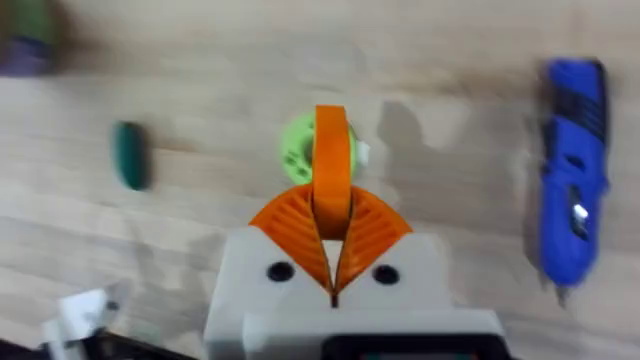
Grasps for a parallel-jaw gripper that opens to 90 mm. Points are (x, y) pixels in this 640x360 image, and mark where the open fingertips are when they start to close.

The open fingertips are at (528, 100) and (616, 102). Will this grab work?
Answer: No

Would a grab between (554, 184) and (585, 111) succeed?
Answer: No

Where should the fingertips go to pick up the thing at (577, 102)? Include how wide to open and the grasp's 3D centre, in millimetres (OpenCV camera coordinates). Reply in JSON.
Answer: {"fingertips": [[526, 172], [614, 173]], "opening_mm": 74, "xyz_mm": [236, -1, 353]}

